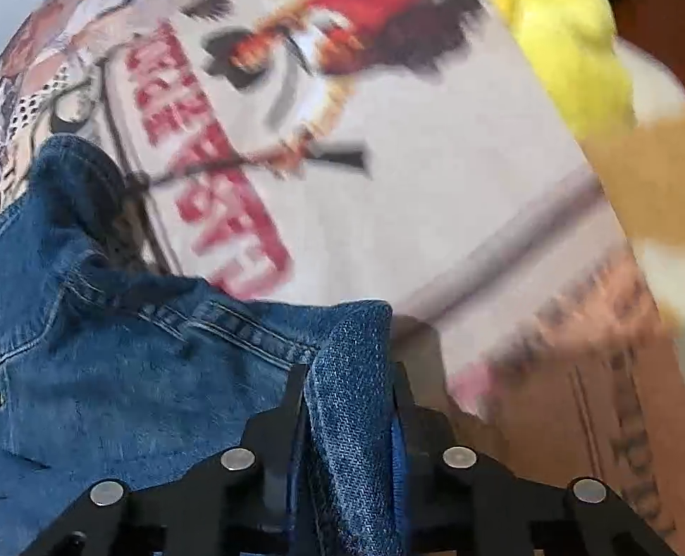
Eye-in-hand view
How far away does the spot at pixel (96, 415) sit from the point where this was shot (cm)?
15.4 cm
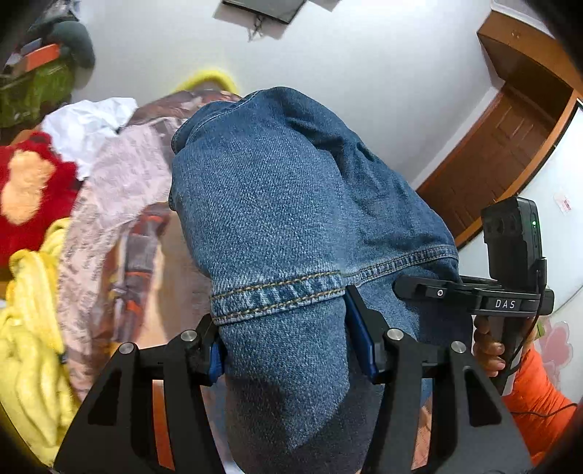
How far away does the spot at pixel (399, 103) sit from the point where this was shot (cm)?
137.3 cm
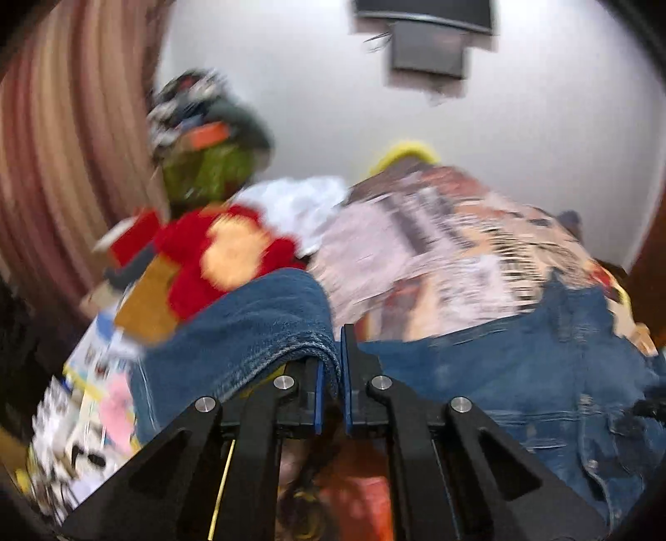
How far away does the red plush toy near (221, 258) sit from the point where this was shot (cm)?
41.3 cm
